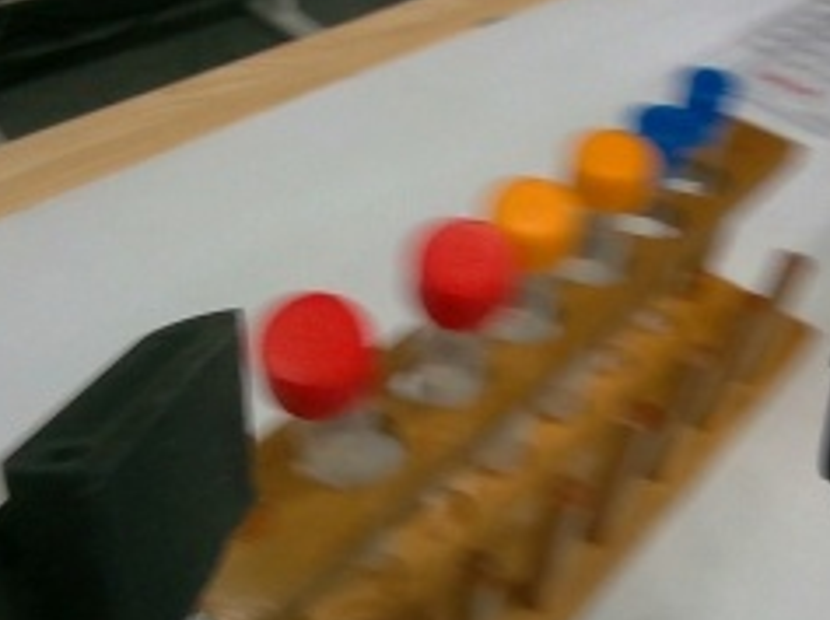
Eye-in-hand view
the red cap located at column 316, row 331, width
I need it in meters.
about 0.021 m
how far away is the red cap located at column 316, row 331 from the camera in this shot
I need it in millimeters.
about 151 mm
